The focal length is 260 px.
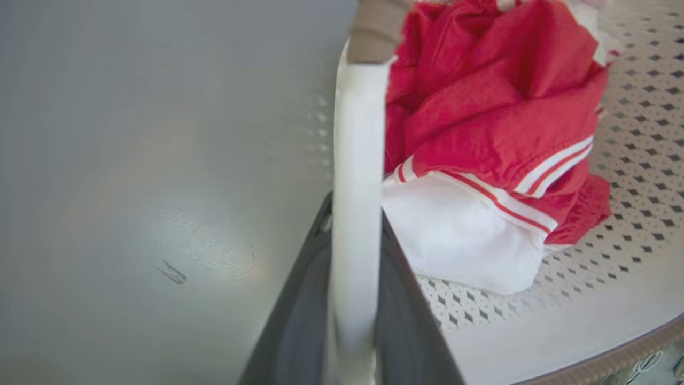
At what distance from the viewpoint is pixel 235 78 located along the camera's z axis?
180mm

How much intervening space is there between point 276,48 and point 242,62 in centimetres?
2.5

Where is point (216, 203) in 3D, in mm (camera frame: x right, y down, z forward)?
(-97, 15, 201)

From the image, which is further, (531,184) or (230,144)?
(230,144)

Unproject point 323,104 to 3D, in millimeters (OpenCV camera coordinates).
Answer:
(-14, -60, 197)

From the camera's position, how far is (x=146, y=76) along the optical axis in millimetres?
161

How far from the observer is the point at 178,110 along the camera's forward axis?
174 mm

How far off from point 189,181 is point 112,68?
0.08 m

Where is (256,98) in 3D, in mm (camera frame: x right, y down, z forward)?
(-61, -62, 187)

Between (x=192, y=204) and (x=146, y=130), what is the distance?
0.06 m

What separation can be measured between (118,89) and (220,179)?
84 mm

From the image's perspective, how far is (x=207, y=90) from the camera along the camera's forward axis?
17.6 cm

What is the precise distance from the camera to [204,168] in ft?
0.63

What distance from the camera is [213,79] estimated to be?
0.577 ft

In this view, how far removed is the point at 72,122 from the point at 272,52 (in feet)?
0.44

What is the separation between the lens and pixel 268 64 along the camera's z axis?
0.18 metres

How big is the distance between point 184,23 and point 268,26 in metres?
0.05

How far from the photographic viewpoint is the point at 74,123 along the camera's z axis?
0.507 feet

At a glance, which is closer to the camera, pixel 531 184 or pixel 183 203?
pixel 531 184

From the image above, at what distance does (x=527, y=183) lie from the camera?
137 mm
